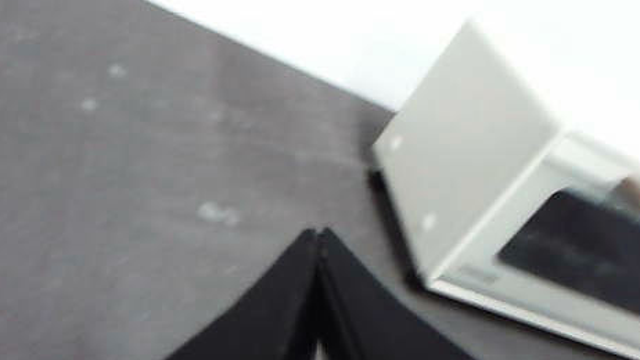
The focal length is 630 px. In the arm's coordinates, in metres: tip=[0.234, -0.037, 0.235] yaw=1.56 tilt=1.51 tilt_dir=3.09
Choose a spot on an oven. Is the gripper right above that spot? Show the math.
Oven: pixel (554, 233)
Where the gripper would land: below the image
Offset right in the image ≈ 0.278 m
Offset up in the image ≈ 0.329 m
Image right, in the arm's axes = (cos(yaw), sin(yaw)) = (cos(1.56), sin(1.56)) = (0.011, 1.000)
Image up, in the arm's axes = (-sin(yaw), cos(yaw)) = (-1.000, 0.011)
Move = offset right × image right + offset up × image up = 0.278 × (0.011, 1.000) + 0.329 × (-1.000, 0.011) = (-0.326, 0.282) m
Target = tip + move = (0.234, -0.037) + (-0.326, 0.282) = (-0.092, 0.245) m
Distance to move = √((-0.326)² + 0.282²) = 0.431 m
Lined up (within 0.02 m)? 0.431 ≥ 0.02, so no
